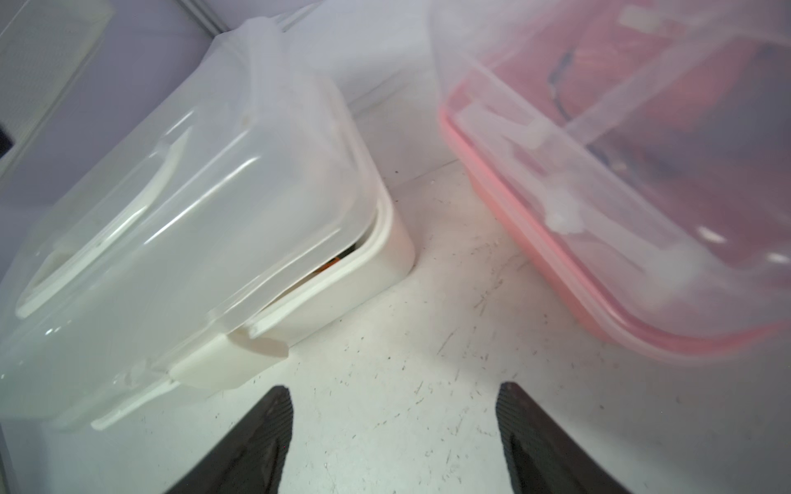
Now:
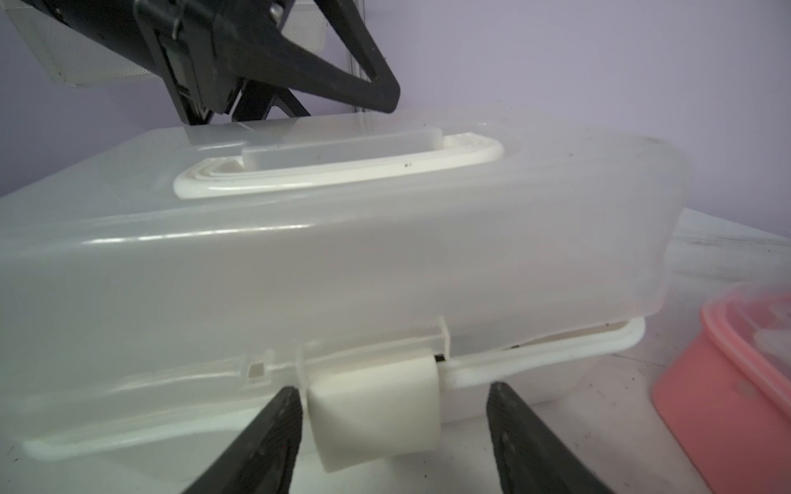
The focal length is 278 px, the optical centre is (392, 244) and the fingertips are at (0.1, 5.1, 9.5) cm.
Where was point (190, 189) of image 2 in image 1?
[24, 310]
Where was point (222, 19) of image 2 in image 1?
out of view
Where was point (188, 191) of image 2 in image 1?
[23, 312]
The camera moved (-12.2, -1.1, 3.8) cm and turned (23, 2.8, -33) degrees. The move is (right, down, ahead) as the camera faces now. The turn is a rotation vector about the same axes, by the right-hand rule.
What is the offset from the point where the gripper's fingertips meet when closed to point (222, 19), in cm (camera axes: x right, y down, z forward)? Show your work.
In image 1: out of view, so can't triangulate
Depth by eye ≈ 10.1 cm
Right of the camera ≈ -6.2 cm
Down from the camera ≈ -7.7 cm
From the fingertips = (right, down, depth) - fingertips = (-6.2, -7.7, 10.1) - (0.1, 5.1, 9.5) = (-6.3, -12.8, 0.6) cm
Between the fingers? no
